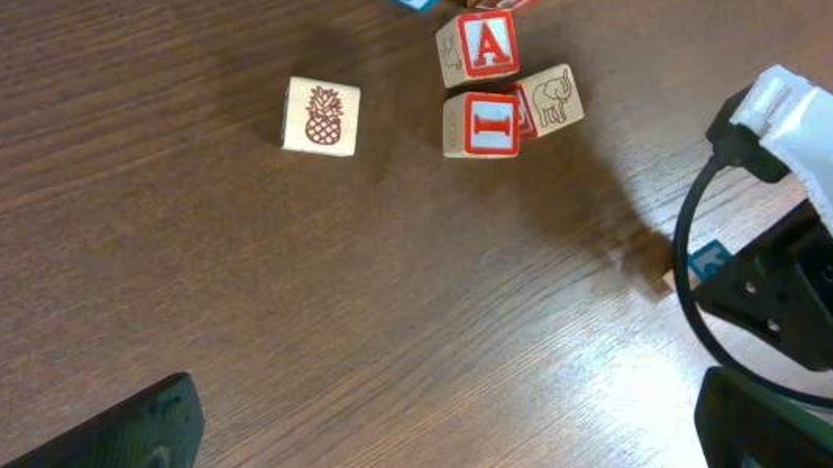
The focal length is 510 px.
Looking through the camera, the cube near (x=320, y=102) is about 22.1 cm away.
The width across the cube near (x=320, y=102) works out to 3.1 cm.
